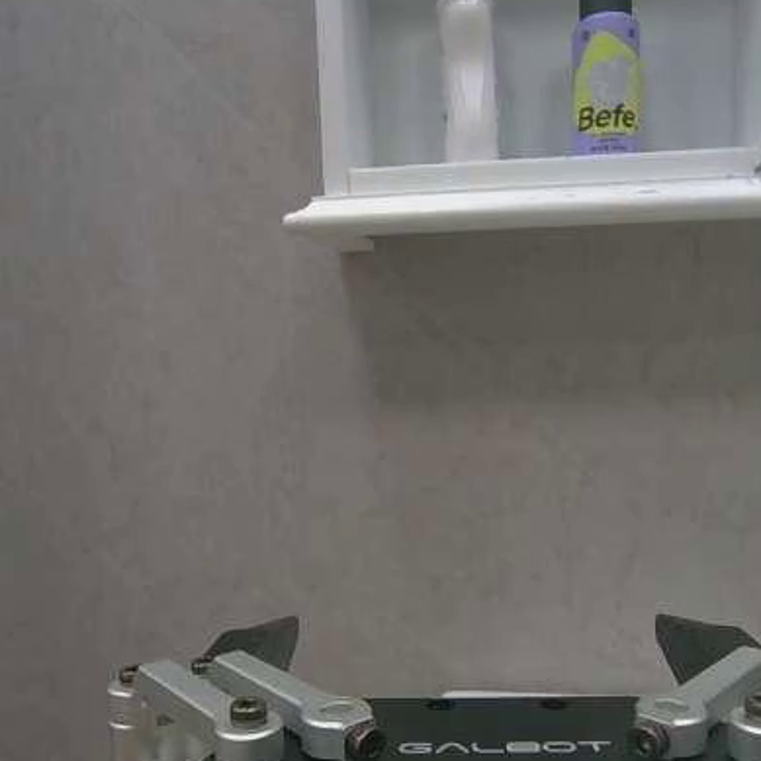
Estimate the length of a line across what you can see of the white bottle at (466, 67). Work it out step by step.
Actual size ≈ 3.3 cm
Edges: (444, 69), (493, 66)
Size in the image = √((493 - 444)² + (69 - 66)²) = 49 px
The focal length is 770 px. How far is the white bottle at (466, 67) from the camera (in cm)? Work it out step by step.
Distance = focal length · actual size / size in the image = 770 · 3.3 / 49 = 51.9 cm
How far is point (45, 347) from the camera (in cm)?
65.9
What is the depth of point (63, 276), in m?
0.648
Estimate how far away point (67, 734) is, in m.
0.712
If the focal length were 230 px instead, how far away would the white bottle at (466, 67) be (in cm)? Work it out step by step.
Distance = focal length · actual size / size in the image = 230 · 3.3 / 49 = 15.5 cm
